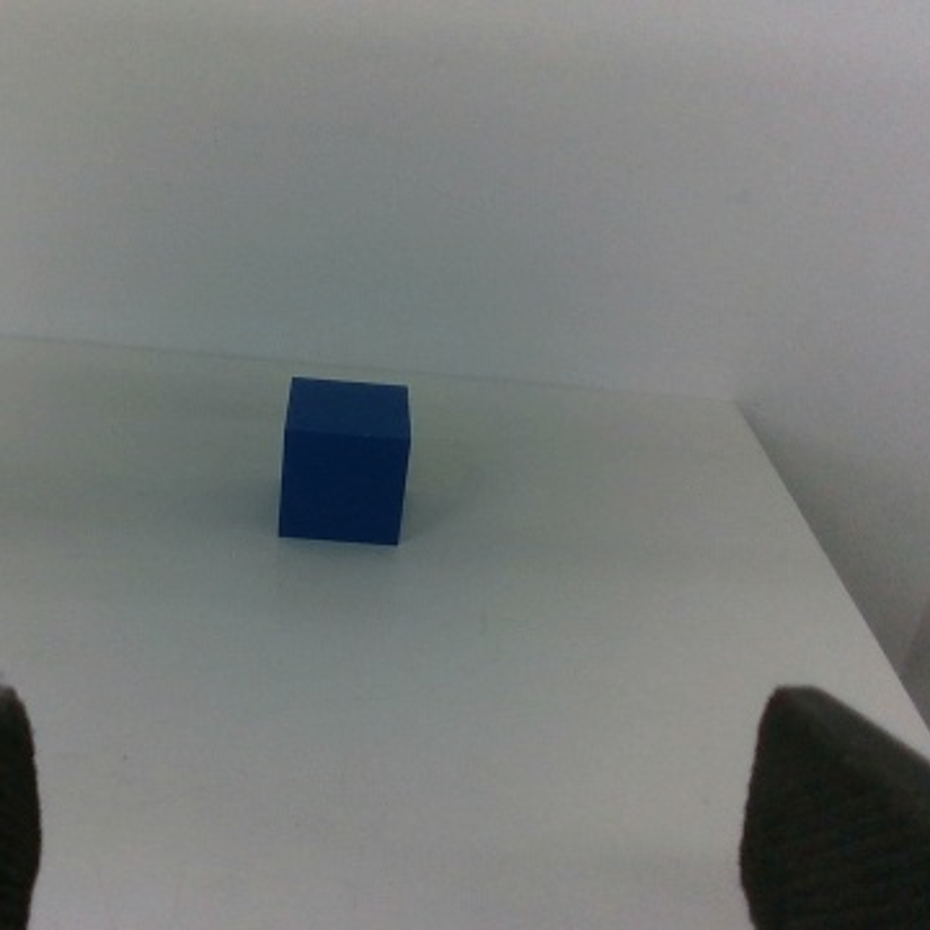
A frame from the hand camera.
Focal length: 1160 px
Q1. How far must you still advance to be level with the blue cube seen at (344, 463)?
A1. 340 mm

